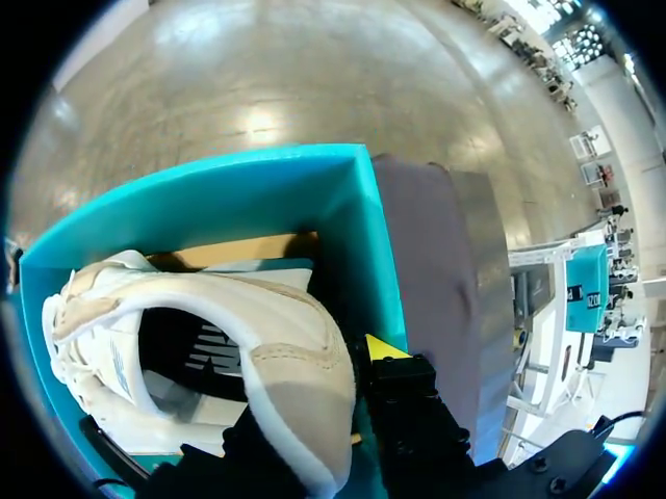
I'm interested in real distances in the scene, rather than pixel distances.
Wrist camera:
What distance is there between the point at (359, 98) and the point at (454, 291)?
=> 1419 millimetres
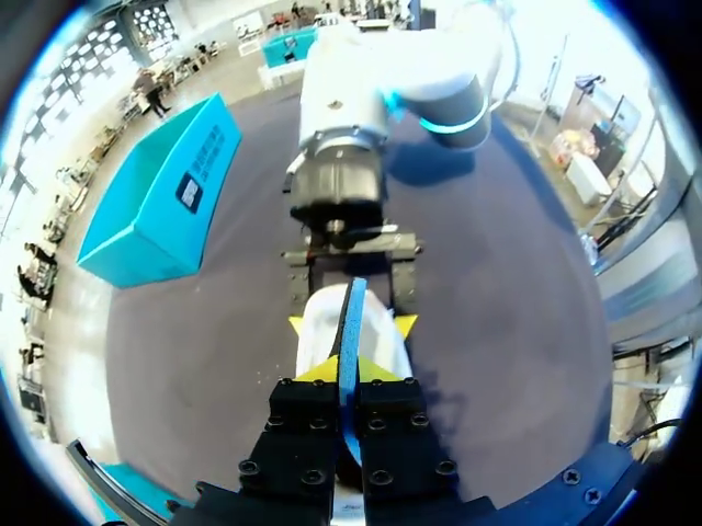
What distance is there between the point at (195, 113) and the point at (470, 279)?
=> 634 millimetres
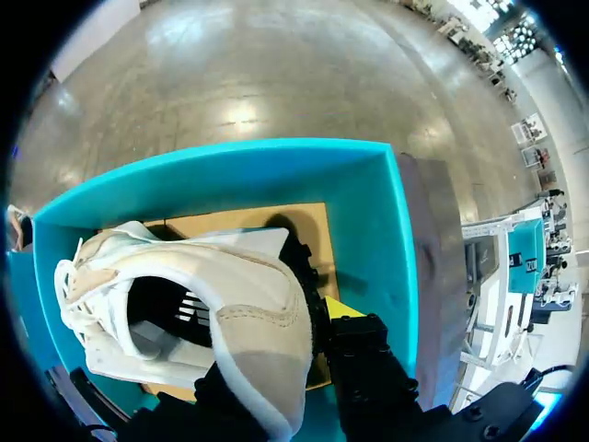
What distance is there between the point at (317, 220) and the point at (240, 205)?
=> 99 millimetres
